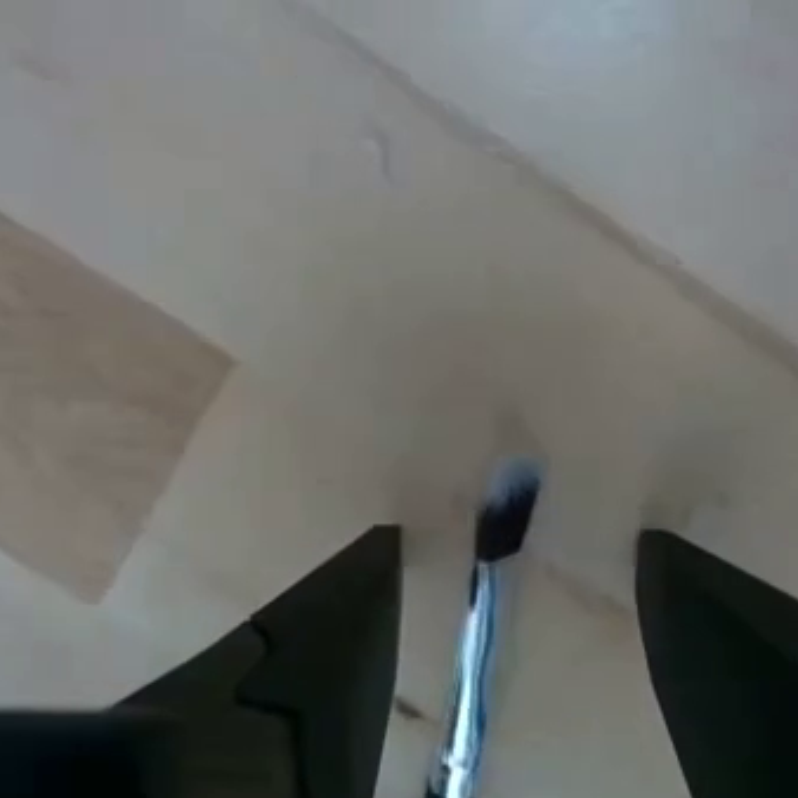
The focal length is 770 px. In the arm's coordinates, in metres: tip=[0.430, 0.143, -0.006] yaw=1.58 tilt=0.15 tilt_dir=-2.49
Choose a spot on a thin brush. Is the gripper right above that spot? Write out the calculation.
Thin brush: pixel (485, 607)
Going straight down, the gripper lands at: (522, 556)
Gap right in the picture ≈ -0.005 m
Gap up in the picture ≈ -0.008 m
Picture right, in the arm's axes = (cos(yaw), sin(yaw)) = (cos(1.58), sin(1.58)) = (-0.009, 1.000)
Picture up, in the arm's axes = (-sin(yaw), cos(yaw)) = (-1.000, -0.009)
Move = gap right × picture right + gap up × picture up = -0.005 × (-0.009, 1.000) + (-0.008) × (-1.000, -0.009) = (0.008, -0.005) m
New position = tip + move = (0.430, 0.143) + (0.008, -0.005) = (0.438, 0.138) m
Length of the move = √(0.008² + (-0.005)²) = 0.009 m
Lined up (within 0.02 m)? 0.009 < 0.02, so yes
